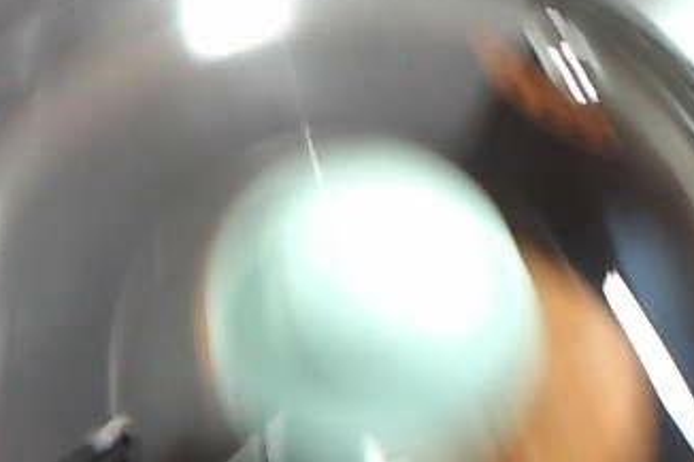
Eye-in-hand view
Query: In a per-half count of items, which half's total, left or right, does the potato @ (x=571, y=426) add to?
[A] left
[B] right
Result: B
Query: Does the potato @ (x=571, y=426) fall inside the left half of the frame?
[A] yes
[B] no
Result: B
